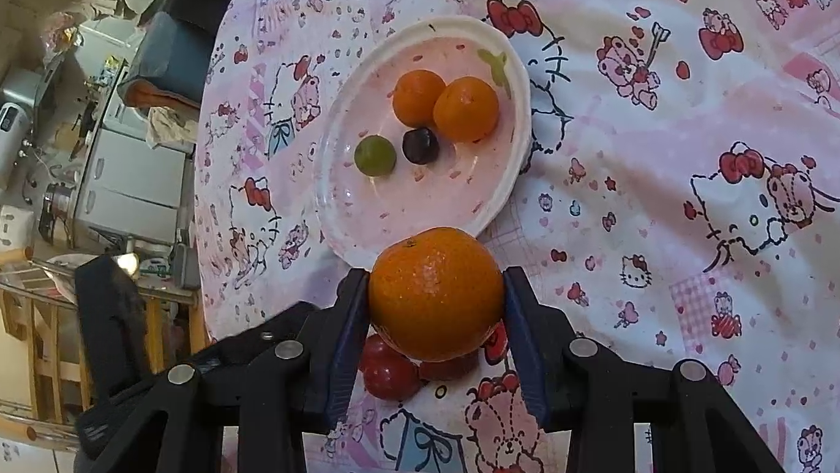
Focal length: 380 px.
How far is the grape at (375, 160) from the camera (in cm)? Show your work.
Actual size ≈ 3.2 cm
Opposite edges: (375, 135), (375, 176)
Size in the image = 176 - 135 = 41 px
Depth = focal length × actual size / size in the image = 380 × 3.2 / 41 = 29.7 cm
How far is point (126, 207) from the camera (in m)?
1.869
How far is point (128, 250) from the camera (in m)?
1.781
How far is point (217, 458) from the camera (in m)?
0.052
